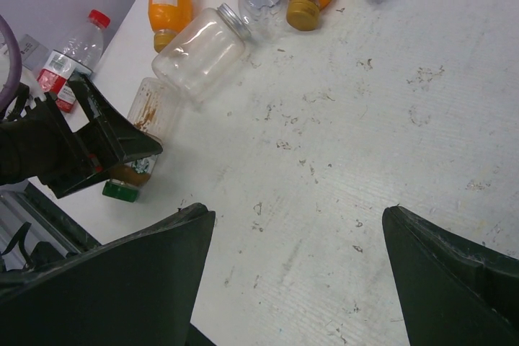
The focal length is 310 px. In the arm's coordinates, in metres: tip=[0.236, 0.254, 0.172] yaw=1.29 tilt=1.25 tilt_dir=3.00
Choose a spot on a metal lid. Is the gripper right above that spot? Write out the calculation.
Metal lid: pixel (230, 17)
Going straight down, the gripper lands at: (370, 247)
Gap right in the picture ≈ -0.144 m
Gap up in the picture ≈ 0.287 m
Picture right, in the arm's axes = (cos(yaw), sin(yaw)) = (cos(1.29), sin(1.29)) = (0.277, 0.961)
Picture up, in the arm's axes = (-sin(yaw), cos(yaw)) = (-0.961, 0.277)
Move = gap right × picture right + gap up × picture up = -0.144 × (0.277, 0.961) + 0.287 × (-0.961, 0.277) = (-0.316, -0.059) m
Target = tip + move = (0.236, 0.254) + (-0.316, -0.059) = (-0.080, 0.195) m
Distance to move = √((-0.316)² + (-0.059)²) = 0.321 m
Lined up (within 0.02 m)? 0.321 ≥ 0.02, so no
